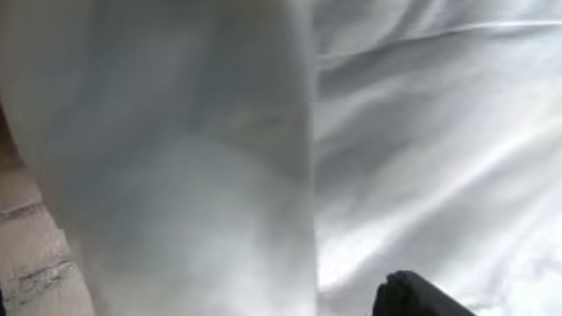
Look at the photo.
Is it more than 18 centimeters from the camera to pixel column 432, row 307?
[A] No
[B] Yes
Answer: A
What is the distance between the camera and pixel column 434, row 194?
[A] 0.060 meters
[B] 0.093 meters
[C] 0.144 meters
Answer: C
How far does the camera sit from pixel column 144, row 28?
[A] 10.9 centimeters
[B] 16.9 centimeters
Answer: A
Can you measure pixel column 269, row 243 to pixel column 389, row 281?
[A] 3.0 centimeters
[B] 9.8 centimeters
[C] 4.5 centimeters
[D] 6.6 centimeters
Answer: A
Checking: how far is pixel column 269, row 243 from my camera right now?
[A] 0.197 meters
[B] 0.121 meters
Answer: B
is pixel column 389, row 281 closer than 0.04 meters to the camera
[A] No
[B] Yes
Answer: A
